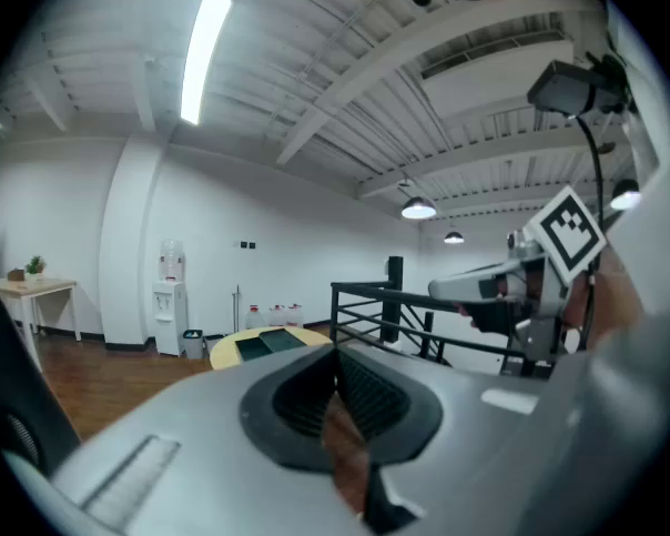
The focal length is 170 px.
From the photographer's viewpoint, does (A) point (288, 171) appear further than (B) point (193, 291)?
Yes

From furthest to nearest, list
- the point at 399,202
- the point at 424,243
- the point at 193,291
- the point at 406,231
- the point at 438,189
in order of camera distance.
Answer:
the point at 424,243 → the point at 406,231 → the point at 399,202 → the point at 438,189 → the point at 193,291

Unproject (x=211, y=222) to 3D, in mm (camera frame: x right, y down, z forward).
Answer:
(-1430, -537, 1633)

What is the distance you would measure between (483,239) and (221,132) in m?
6.149

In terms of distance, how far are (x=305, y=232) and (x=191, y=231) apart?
59.64 inches

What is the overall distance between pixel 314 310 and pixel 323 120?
2.489 meters

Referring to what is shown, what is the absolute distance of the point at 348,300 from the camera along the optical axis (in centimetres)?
295.6

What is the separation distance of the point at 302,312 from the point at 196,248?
5.478 feet

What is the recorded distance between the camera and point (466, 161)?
1623 mm

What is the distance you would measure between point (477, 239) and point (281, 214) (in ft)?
16.959

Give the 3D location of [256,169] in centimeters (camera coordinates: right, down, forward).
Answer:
(-103.1, -132.3, 191.1)

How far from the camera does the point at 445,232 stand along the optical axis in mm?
4714

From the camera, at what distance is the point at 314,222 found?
8.357ft

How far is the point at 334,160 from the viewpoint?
2.330m

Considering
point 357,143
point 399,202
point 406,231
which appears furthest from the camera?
point 406,231

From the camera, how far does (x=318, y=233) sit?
2.615m

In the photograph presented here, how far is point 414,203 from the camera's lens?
78.41 inches

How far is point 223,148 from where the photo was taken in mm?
1561

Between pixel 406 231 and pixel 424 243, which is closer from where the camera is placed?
pixel 406 231

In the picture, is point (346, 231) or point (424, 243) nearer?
point (346, 231)

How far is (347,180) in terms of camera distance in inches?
113.86

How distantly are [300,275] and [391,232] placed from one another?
2659mm

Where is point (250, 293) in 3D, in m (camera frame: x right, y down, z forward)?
(-1.083, 0.325, 1.971)
